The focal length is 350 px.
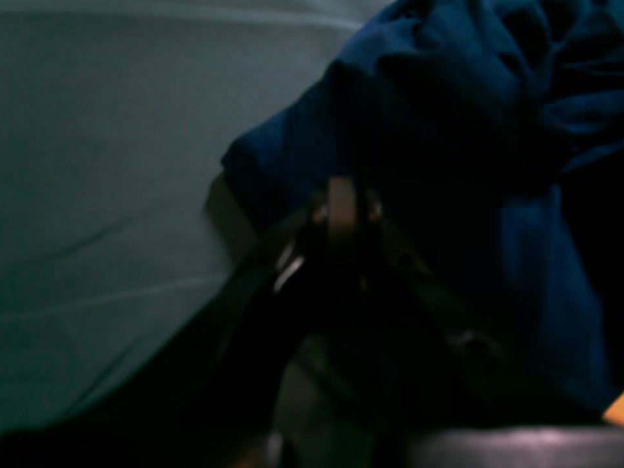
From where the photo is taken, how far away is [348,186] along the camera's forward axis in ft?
0.35

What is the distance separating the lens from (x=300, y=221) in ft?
0.32

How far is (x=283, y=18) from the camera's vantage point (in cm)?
19.3

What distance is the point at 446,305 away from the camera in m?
0.07

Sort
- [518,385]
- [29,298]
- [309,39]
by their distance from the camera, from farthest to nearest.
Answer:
[309,39]
[29,298]
[518,385]

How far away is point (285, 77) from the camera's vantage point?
0.18m

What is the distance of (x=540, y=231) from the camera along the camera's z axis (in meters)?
0.14

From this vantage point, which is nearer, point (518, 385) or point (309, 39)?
point (518, 385)

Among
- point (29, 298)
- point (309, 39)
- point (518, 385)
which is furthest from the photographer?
point (309, 39)

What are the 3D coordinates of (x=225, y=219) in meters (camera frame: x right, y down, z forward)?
(-0.038, -0.007, 0.164)

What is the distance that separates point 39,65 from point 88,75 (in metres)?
0.02

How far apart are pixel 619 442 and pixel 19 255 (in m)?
0.18

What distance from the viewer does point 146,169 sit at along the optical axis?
0.16m

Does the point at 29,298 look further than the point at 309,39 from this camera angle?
No

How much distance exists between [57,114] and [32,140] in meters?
0.01

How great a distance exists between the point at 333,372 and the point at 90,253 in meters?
0.11

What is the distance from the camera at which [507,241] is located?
0.14 metres

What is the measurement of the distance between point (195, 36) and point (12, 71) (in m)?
0.08

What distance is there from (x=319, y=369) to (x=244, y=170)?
87mm

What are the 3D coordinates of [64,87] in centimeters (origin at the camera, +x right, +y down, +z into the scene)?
(-10.7, -6.4, 16.3)

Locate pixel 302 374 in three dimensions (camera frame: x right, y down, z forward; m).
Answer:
(-0.003, 0.057, 0.142)

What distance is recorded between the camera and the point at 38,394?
138 mm
